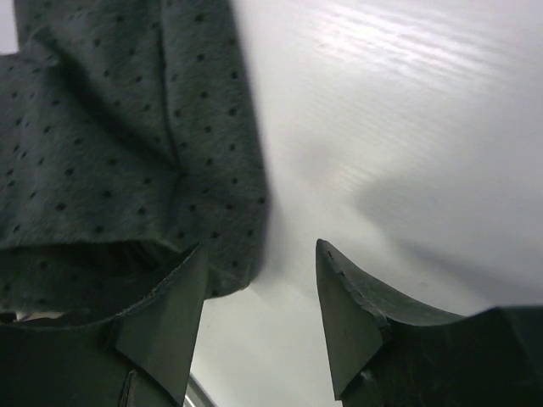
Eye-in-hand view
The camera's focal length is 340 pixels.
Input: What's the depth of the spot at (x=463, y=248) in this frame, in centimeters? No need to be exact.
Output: 14 centimeters
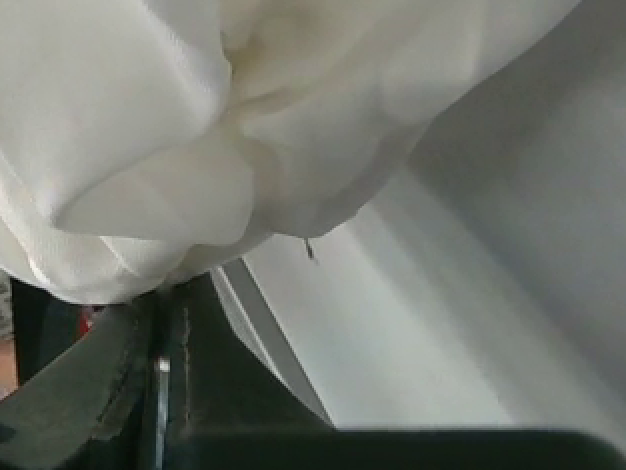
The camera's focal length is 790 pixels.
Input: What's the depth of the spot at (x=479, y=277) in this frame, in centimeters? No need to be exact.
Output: 14 centimeters
